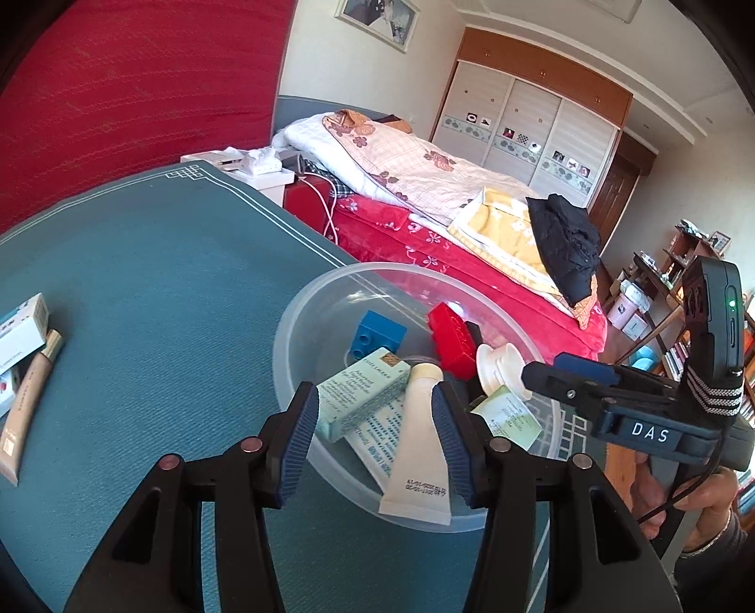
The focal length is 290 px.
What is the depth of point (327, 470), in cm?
12.4
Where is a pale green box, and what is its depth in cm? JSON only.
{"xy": [364, 394], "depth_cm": 15.1}
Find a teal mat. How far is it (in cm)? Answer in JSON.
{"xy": [142, 293], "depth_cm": 20.0}
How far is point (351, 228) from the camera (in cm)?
136.4
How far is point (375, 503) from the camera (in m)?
0.117
